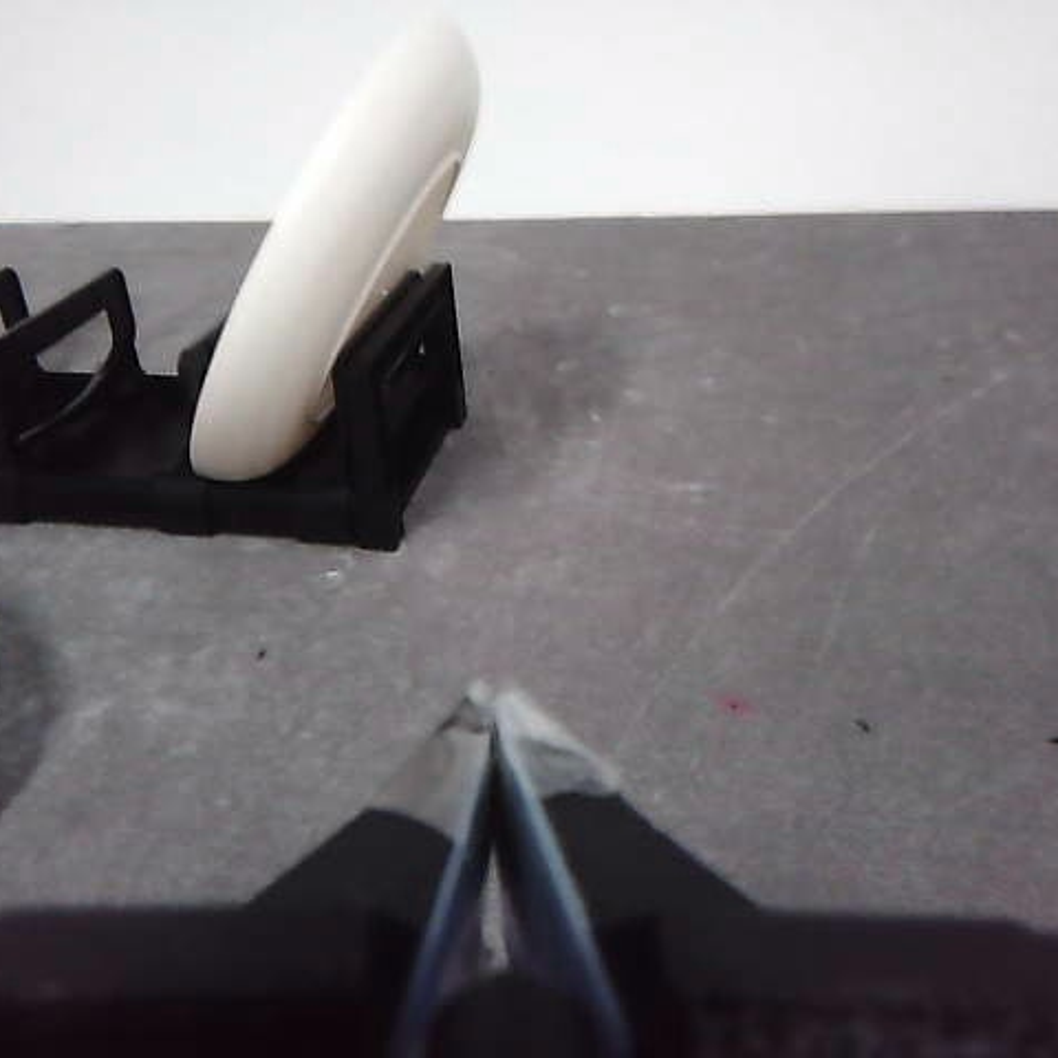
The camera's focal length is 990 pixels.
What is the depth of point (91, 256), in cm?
75.6
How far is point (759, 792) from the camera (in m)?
0.28
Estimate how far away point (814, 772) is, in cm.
28.4
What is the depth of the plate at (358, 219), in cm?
35.4
